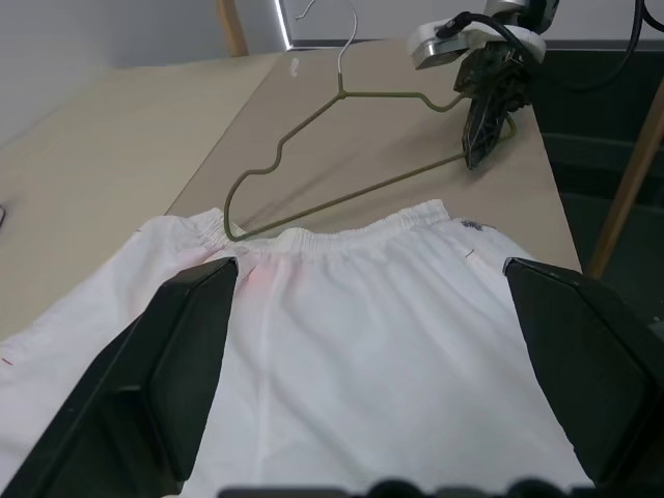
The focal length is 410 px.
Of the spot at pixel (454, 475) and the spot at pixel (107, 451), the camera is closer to the spot at pixel (107, 451).
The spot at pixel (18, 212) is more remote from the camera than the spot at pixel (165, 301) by 400 millimetres.
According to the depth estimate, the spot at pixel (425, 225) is 327 millimetres from the camera.
